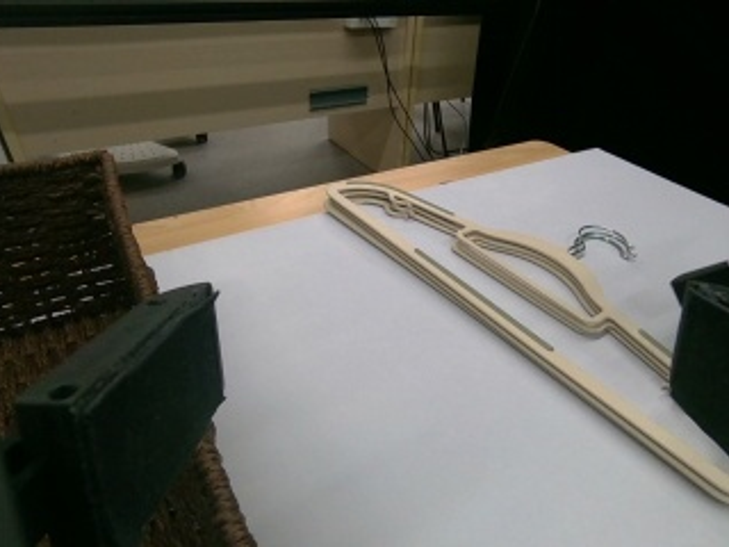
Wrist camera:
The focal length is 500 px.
In this image, the depth of pixel (19,78) is roughly 119.8 centimeters.
Between pixel (465,381) and pixel (607,281), the one closer to the camera is pixel (465,381).
The camera is separated from the basket at (14,263) by 33.1 centimeters.
The distance separating the basket at (14,263) and pixel (495,215) is roughly 41.8 centimeters.
Of pixel (201,274) and pixel (495,215), the one with the larger depth is pixel (495,215).
The distance from the camera to pixel (199,158) is 206.0 centimeters.
The estimated depth of pixel (324,142) from the camera is 224.7 centimeters.
